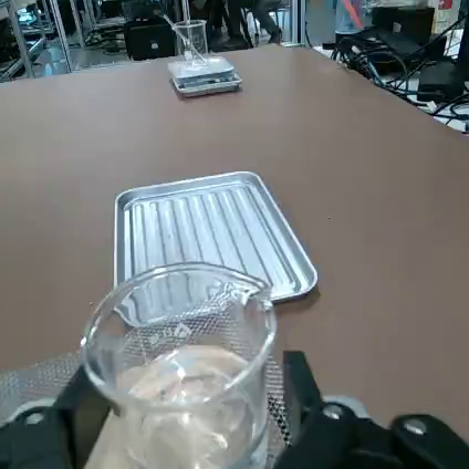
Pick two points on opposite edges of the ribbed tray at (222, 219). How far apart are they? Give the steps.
Physical span ≈ 21.3 cm
Edges: (115, 233), (297, 238)
Apparent span = √((297 - 115)² + (238 - 233)²) = 182 px
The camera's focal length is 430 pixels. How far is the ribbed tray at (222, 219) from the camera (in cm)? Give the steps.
Depth = focal length × physical span / apparent span = 430 × 21.3 / 182 = 50.3 cm
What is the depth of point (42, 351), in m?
0.381
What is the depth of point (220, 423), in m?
0.134
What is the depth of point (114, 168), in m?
0.678
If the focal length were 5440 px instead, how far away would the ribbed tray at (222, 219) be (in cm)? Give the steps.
Depth = focal length × physical span / apparent span = 5440 × 21.3 / 182 = 636.7 cm
